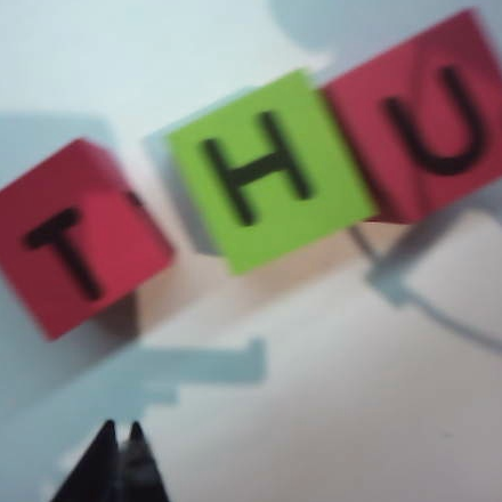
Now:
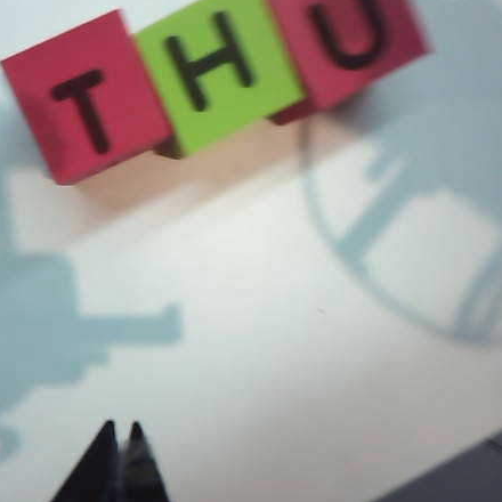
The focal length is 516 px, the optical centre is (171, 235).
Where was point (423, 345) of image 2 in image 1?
out of view
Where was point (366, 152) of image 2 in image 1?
[453, 251]
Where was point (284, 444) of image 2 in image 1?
out of view
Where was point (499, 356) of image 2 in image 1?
out of view
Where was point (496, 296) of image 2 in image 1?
out of view
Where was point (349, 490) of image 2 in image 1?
out of view
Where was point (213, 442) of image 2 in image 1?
out of view
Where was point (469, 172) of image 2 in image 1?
out of view
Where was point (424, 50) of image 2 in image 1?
out of view
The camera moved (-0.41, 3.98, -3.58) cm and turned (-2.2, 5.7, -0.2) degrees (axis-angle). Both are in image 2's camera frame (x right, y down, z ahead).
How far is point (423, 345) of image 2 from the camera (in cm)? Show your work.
In image 1: out of view, so can't triangulate
Depth by eye ~ 27.0 cm
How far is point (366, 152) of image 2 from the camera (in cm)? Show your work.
In image 1: (453, 251)
Lens distortion: small
Corrected for the turn = (453, 251) rotated by (2.2, -5.7, 0.2) degrees = (389, 232)
Shift in y = 232 - 152 = 80 px
Pixels from centre = 232 - 235 = -3 px
Depth = (focal length * move down - pixels from centre * move ahead) / shift = (516 * 3.98 - (-3) * (-3.58)) / 80 = (2053.68 - 10.74) / 80 = 2042.94 / 80 = 25.5 cm
